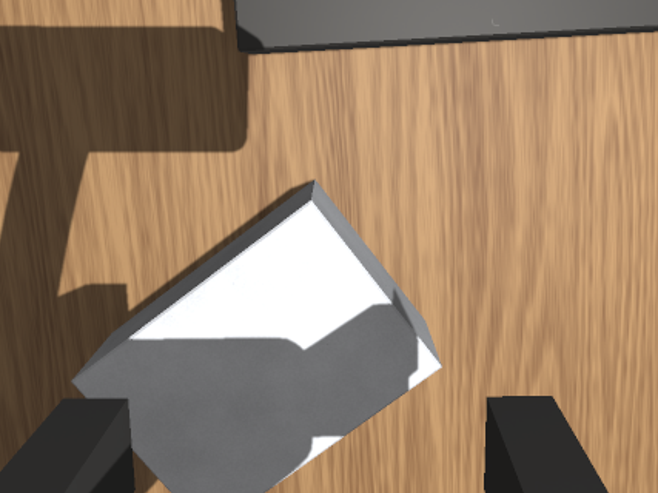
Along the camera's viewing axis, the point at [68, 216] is 0.26 m out.
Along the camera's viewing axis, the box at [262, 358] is 0.23 m out.
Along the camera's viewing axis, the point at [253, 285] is 0.22 m out.
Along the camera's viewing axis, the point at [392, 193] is 0.26 m out.
